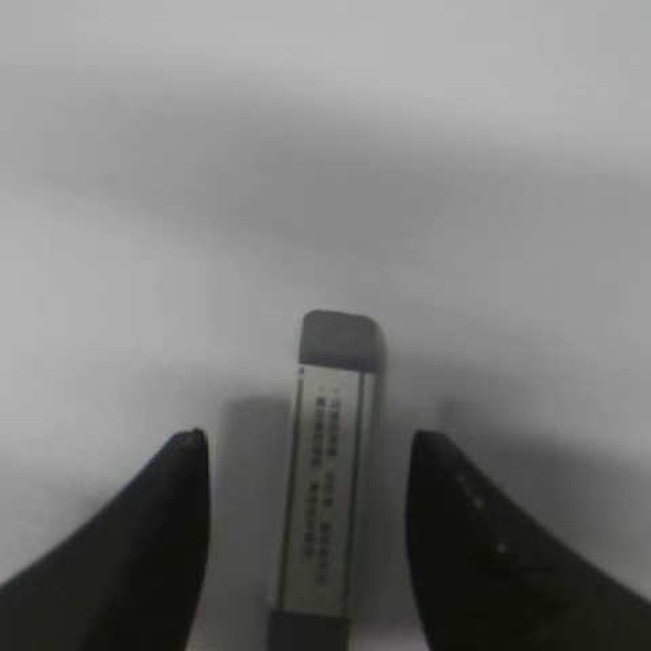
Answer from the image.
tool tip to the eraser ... 0.8 cm
